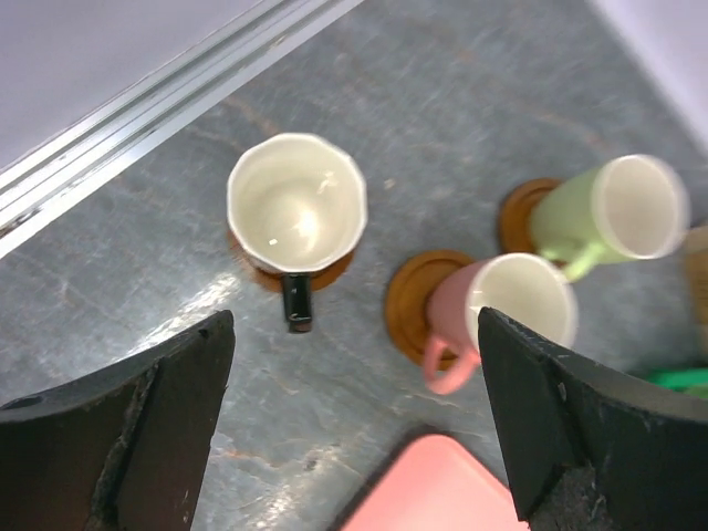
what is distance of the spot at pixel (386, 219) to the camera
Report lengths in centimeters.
39.7cm
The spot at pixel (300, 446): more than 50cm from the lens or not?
nope
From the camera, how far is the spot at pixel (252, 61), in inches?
15.6in
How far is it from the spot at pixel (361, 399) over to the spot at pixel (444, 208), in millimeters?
191mm
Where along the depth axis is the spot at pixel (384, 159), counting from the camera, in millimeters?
402mm
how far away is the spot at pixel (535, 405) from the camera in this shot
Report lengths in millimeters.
99mm
